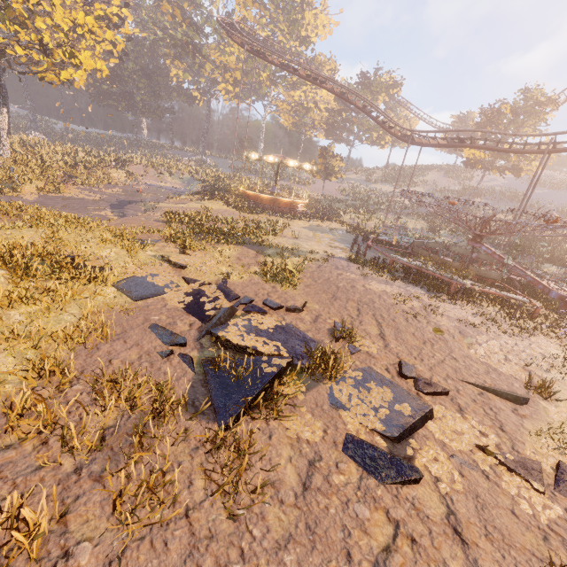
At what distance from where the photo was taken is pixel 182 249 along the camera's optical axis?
11.8 metres

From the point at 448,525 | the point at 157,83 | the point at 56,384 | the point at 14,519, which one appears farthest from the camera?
the point at 157,83

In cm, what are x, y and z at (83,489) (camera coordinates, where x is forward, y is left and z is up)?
(343, 242, -249)

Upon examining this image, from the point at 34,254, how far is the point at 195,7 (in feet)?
256

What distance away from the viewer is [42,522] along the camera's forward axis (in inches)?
108

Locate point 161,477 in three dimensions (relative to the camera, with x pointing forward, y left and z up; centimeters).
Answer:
(372, 160, -254)

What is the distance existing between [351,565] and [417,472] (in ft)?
5.41

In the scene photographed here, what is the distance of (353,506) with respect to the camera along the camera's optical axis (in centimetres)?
383

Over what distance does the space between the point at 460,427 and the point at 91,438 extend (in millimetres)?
6362

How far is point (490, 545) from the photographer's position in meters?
3.69

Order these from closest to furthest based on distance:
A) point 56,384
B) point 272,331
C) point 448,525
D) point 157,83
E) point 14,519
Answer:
point 14,519 < point 448,525 < point 56,384 < point 272,331 < point 157,83

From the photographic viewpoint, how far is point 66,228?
1028 centimetres

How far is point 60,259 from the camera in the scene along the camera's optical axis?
8.58 metres

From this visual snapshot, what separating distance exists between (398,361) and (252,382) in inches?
163

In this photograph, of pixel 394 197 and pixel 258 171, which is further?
pixel 258 171

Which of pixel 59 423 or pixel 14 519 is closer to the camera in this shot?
pixel 14 519

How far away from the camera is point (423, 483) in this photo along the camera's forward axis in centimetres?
432

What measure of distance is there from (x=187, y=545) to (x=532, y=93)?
171ft

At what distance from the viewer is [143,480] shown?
3.39 meters

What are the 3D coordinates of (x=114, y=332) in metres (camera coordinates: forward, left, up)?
(6.34, 3.77, -1.10)

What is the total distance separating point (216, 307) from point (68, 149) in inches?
1513

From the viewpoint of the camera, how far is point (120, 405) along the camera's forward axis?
4617 mm
